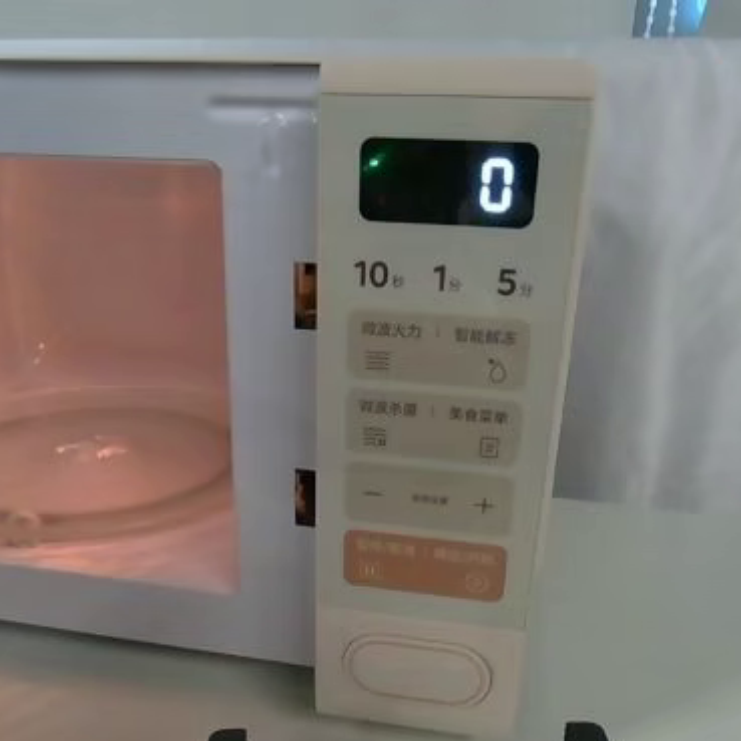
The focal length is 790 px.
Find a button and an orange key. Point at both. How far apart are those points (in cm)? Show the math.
Button: at (416, 675), depth ≈ 30.5 cm
Orange key: at (424, 567), depth ≈ 28.6 cm
Offset in the image plane ≈ 4.4 cm
Depth offset = 30.5 - 28.6 = 1.9 cm
Total distance = sqrt(offset in the image plane^2 + depth offset^2) = sqrt(4.4^2 + 1.9^2) = 4.8 cm
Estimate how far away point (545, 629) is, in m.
0.409
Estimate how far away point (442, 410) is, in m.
0.262
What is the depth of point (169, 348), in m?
0.610
